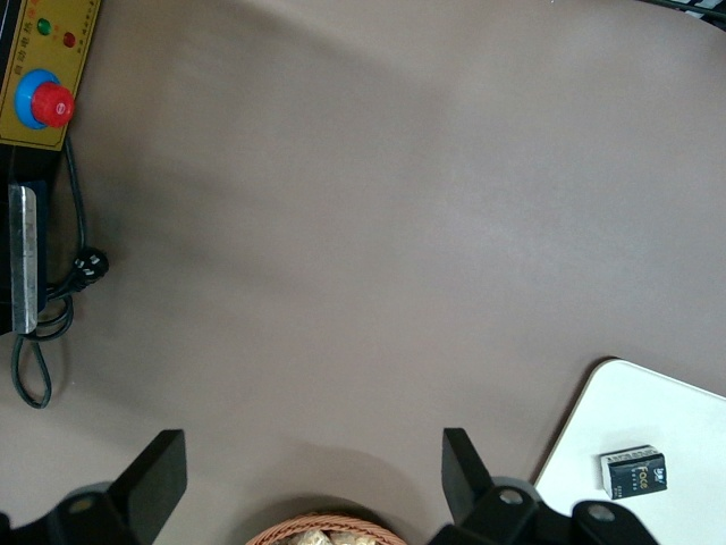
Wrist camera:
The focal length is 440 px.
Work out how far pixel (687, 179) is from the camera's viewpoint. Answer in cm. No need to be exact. Pixel (687, 179) sits about 49 centimetres away.
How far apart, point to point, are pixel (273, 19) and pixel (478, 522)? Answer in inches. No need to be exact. Best guess: 21 inches.
